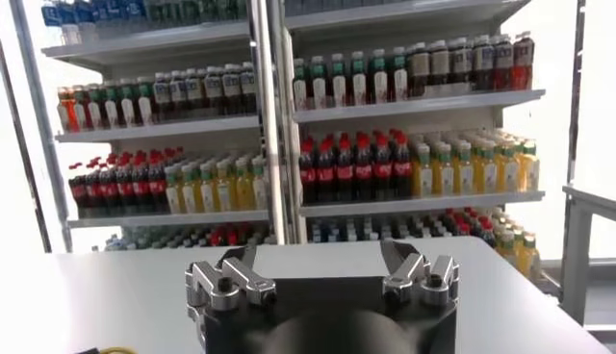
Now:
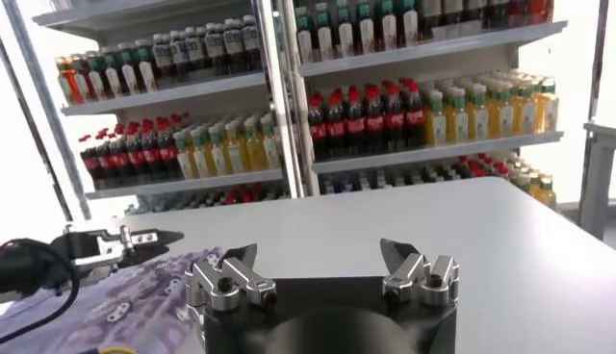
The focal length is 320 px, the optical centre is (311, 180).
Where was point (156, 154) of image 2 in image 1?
[145, 186]
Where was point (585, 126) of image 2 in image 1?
[564, 189]
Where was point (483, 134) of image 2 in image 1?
[468, 189]
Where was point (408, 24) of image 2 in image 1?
[398, 81]
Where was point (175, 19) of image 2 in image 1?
[179, 60]
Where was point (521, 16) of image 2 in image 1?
[503, 82]
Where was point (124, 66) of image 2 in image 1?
[124, 100]
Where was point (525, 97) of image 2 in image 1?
[507, 157]
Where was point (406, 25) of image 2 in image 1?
[397, 82]
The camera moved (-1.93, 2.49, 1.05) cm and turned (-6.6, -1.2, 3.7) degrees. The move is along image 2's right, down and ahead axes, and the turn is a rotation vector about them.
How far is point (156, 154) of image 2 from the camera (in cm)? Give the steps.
In image 1: (145, 186)
Lens distortion: small
Corrected for the turn = (145, 186) rotated by (6.6, 1.2, -3.7) degrees = (153, 160)
Parallax in y = 160 - 154 = 6 px, too small to triangulate
Depth ≈ 128.3 cm
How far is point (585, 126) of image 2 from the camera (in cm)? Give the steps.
In image 1: (564, 189)
Lens distortion: small
Corrected for the turn = (564, 189) rotated by (6.6, 1.2, -3.7) degrees = (576, 135)
Parallax in x = 576 - 585 = -9 px, too small to triangulate
Depth ≈ 91.9 cm
